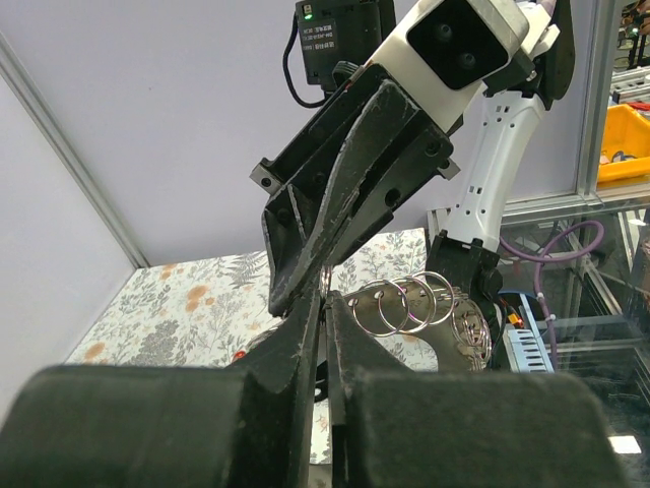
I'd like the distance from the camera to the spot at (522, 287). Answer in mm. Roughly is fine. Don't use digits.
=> Six hundred nine millimetres.
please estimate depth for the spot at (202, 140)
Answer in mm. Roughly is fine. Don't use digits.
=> Eight hundred six millimetres.
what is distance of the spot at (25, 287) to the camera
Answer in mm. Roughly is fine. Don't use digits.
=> Seven hundred thirty-six millimetres.
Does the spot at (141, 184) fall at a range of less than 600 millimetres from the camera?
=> No.
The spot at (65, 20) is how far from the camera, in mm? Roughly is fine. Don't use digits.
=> Six hundred ninety-seven millimetres.
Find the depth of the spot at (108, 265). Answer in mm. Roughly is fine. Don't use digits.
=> Nine hundred thirty-two millimetres.
